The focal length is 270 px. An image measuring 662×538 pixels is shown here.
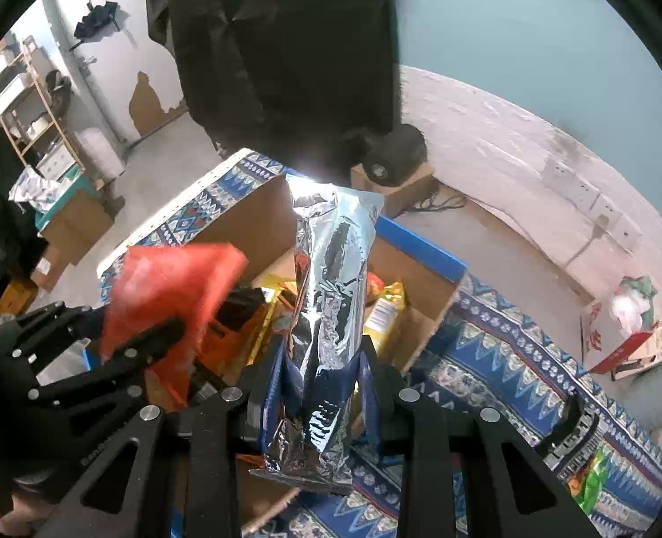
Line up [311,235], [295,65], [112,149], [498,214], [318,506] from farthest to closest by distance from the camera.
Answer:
[112,149]
[498,214]
[295,65]
[318,506]
[311,235]

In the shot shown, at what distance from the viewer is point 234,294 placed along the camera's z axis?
0.739 feet

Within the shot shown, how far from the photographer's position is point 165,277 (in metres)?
0.14

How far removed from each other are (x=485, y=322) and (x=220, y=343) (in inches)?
10.56

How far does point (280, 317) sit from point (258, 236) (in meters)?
0.11

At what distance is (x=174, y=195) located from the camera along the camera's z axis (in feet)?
3.72

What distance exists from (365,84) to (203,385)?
2.559ft

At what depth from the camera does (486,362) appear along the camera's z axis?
0.763 ft

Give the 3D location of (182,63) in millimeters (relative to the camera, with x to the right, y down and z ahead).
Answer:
(-365, -521, 463)

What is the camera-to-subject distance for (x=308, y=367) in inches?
3.78

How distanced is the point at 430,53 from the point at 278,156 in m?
0.53

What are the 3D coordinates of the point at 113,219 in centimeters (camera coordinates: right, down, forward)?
(-118.5, -28.0, 113.0)

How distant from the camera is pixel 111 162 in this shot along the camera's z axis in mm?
1316

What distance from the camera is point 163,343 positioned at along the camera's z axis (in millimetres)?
131

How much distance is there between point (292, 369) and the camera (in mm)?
98

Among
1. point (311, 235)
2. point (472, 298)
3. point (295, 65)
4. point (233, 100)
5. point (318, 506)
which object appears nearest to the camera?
point (311, 235)

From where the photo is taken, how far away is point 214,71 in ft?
1.51

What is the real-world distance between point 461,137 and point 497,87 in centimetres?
21.5

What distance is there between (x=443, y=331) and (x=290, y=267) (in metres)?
0.20

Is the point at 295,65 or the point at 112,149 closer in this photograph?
the point at 295,65

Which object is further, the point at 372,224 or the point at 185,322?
the point at 185,322

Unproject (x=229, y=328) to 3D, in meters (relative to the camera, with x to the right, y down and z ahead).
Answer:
(-0.087, 0.050, 0.218)
